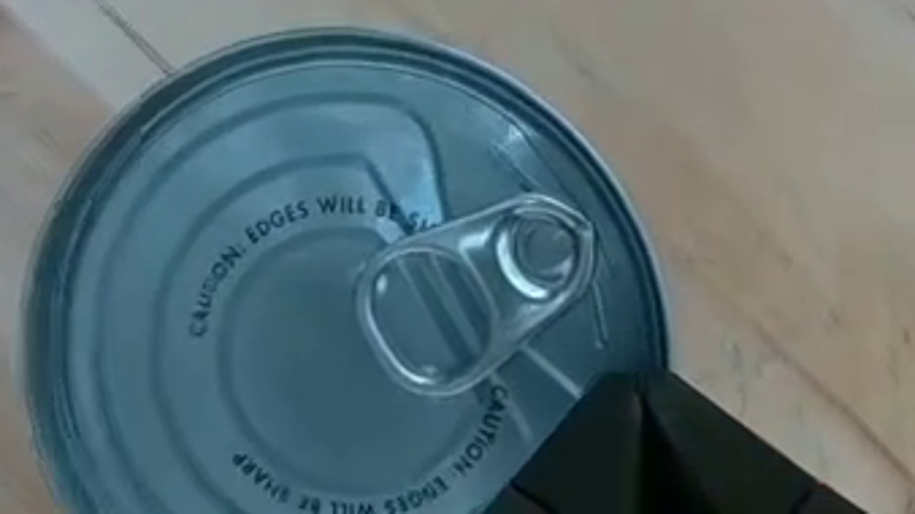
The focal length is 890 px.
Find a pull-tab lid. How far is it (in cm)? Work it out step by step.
Position in the image: (269, 466)
Opposite edges: (68, 507), (549, 112)
Apparent span = √((549 − 68)² + (507 − 112)²) = 622 px
Real span ≈ 8.4 cm
Depth = focal length × real span ÷ apparent span = 890 × 8.4 ÷ 622 = 12.0 cm
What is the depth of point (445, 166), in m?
0.115
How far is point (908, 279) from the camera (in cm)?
14.0
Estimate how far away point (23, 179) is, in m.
0.149
